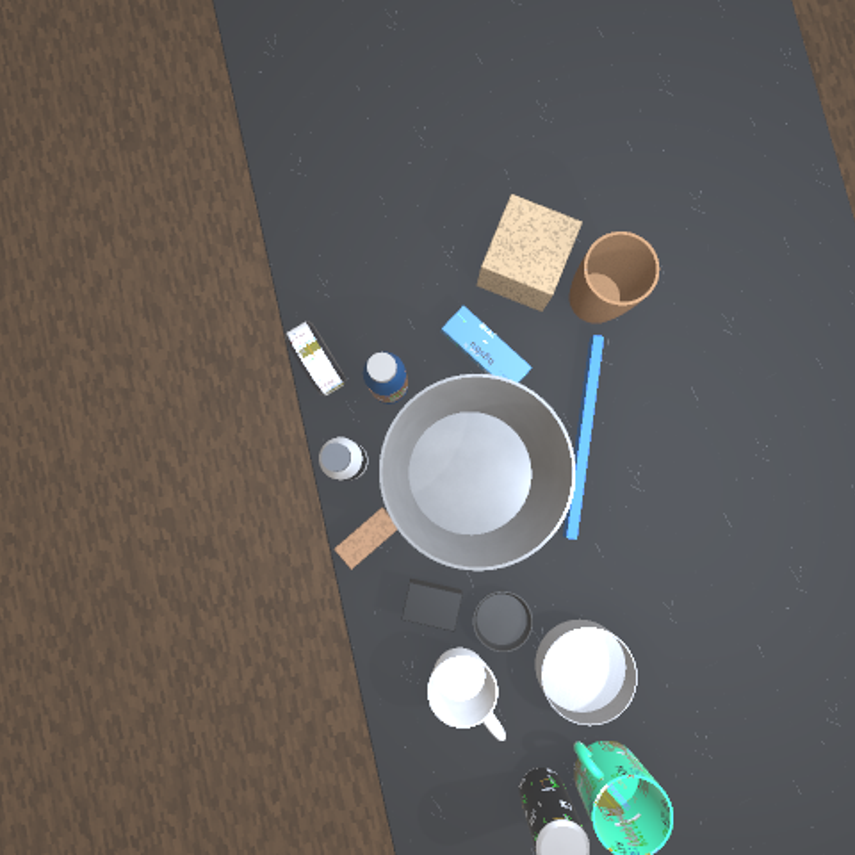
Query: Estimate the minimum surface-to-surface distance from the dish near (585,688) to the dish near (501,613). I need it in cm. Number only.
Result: 1.9
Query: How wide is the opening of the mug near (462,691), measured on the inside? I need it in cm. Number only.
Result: 7.2
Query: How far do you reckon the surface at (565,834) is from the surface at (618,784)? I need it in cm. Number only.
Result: 15.8
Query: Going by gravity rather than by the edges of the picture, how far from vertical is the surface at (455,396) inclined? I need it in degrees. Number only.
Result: 11
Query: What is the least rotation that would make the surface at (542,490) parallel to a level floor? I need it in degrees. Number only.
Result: 77
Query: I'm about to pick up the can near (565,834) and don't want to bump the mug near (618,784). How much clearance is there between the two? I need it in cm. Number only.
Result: 1.1
